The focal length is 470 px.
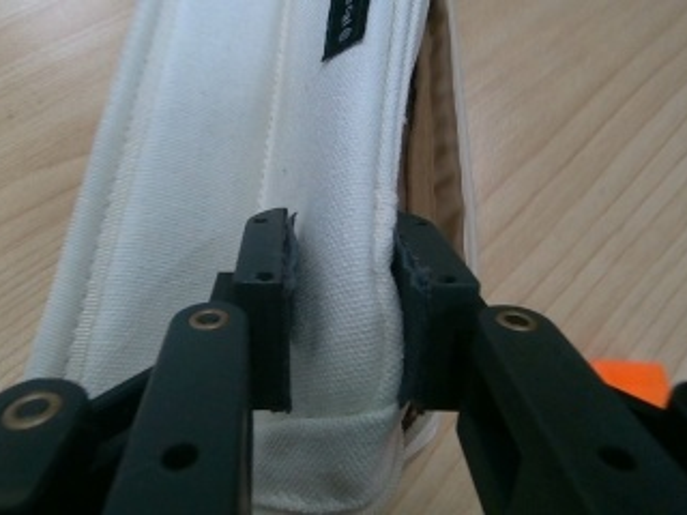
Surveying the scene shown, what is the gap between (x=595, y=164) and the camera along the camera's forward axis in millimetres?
172

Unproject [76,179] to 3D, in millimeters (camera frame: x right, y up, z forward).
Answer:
(-87, 26, 145)

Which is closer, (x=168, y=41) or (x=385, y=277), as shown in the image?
(x=385, y=277)

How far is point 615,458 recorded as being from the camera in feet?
0.173

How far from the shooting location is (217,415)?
55mm

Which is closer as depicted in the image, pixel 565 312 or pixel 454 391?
pixel 454 391

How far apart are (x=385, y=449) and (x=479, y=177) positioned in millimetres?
103

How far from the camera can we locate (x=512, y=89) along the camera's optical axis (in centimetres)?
18.2

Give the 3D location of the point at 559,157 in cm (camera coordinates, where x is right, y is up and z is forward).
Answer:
(7.6, 3.6, 17.1)

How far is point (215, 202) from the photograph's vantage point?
0.142m

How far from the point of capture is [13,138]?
0.148 metres

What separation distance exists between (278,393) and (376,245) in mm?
36

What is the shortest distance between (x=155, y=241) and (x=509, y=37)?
0.527 feet

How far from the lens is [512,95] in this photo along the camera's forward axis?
18.1 centimetres

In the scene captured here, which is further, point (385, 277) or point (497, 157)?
point (497, 157)

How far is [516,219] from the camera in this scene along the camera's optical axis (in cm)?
15.9

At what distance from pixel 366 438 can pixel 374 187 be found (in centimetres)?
5.3

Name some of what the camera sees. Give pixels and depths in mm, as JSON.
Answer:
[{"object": "pencil case", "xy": [262, 129], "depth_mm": 155}]
